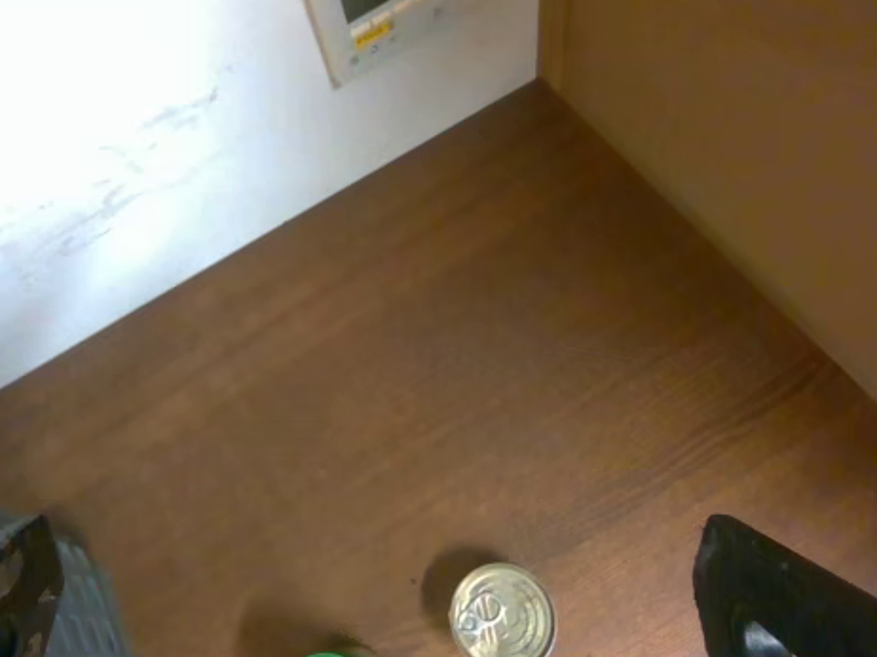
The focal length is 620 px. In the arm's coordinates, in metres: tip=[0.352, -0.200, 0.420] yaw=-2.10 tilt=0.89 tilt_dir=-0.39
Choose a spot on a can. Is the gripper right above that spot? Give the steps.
Can: pixel (503, 612)
Spot straight below the gripper: (471, 607)
Gap right in the picture ≈ 0.023 m
Gap up in the picture ≈ -0.003 m
Picture right, in the arm's axes = (cos(yaw), sin(yaw)) = (cos(-2.10), sin(-2.10)) = (-0.505, -0.863)
Picture up, in the arm's axes = (-sin(yaw), cos(yaw)) = (0.863, -0.505)
Move = gap right × picture right + gap up × picture up = 0.023 × (-0.505, -0.863) + (-0.003) × (0.863, -0.505) = (-0.014, -0.018) m
New position = tip + move = (0.352, -0.200) + (-0.014, -0.018) = (0.338, -0.218) m
Distance to move = √((-0.014)² + (-0.018)²) = 0.023 m
Lined up (within 0.02 m)? 0.023 ≥ 0.02, so no
